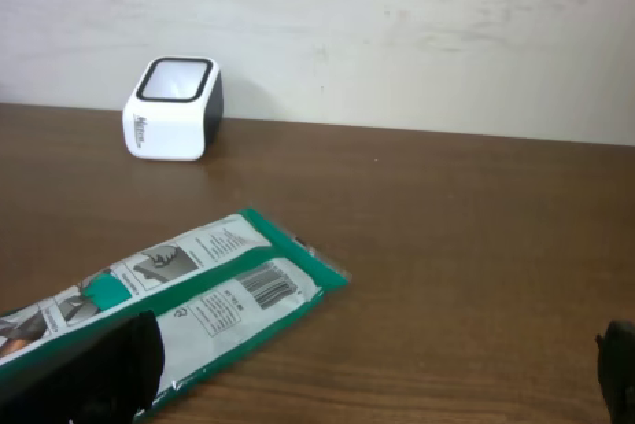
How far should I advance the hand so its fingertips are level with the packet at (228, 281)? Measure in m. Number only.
0.188
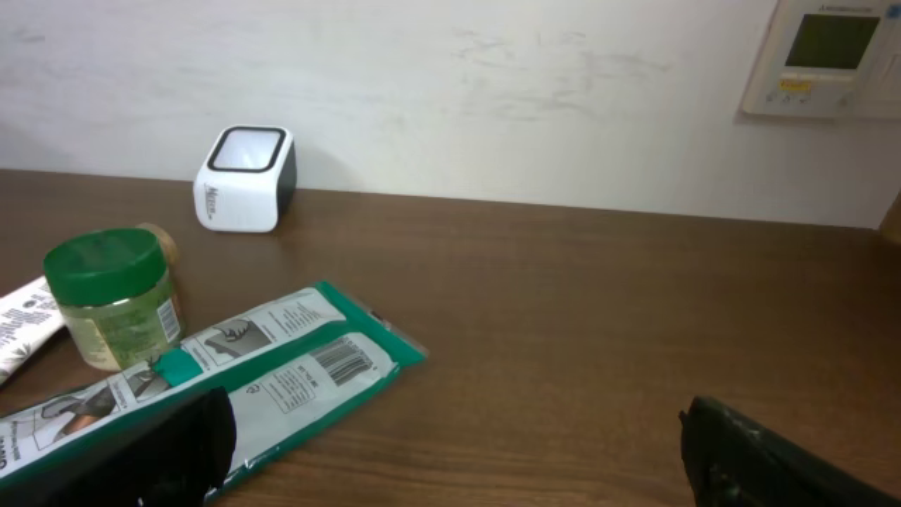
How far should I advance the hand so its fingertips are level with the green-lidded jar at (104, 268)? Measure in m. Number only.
0.183
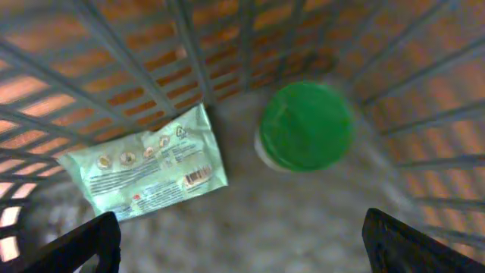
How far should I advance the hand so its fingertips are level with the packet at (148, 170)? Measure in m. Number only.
0.110
